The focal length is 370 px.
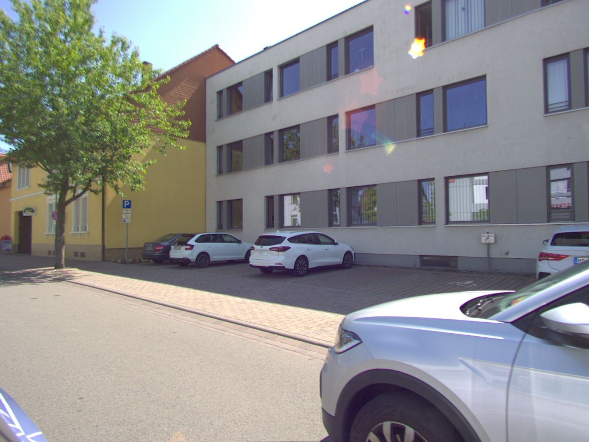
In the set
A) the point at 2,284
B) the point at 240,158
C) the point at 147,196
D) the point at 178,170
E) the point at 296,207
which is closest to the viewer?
the point at 2,284

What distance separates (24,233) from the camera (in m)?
29.8

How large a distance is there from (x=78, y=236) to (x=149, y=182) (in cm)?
501

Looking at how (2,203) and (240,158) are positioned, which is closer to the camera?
(240,158)

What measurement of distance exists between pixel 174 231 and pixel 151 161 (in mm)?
4043

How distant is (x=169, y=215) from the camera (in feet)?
69.3

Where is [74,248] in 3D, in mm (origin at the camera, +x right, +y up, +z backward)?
(-12580, -1545, -21076)

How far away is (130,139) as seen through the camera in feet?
49.4

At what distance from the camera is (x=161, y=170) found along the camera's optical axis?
20.9 metres

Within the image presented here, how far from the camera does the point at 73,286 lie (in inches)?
431

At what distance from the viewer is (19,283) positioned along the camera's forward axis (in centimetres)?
1154

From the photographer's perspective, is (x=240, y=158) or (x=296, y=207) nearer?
(x=296, y=207)

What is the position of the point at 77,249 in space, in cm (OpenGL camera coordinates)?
(-1227, -159, -2081)

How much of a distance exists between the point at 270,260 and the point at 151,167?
40.0ft

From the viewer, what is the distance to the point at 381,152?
14.9 meters

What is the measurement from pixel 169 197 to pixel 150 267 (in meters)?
6.09

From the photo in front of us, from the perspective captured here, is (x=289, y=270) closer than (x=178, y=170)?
Yes

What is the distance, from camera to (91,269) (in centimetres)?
1575

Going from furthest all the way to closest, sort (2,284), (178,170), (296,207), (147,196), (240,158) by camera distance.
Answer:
(240,158)
(178,170)
(147,196)
(296,207)
(2,284)

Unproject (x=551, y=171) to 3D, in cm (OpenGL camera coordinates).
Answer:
(802, 150, -1142)

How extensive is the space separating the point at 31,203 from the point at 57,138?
15528 millimetres

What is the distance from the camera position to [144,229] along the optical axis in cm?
1999

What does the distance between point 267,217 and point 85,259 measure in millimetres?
10267
